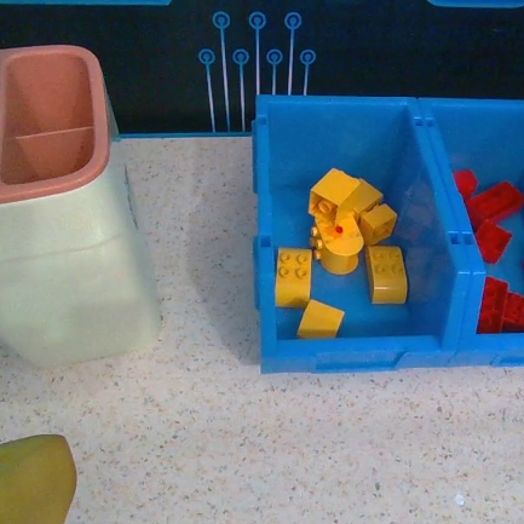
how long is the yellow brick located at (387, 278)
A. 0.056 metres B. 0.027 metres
A.
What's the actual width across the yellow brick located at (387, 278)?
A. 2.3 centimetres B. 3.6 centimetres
B.
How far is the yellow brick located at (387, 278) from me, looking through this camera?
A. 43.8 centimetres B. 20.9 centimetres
A.
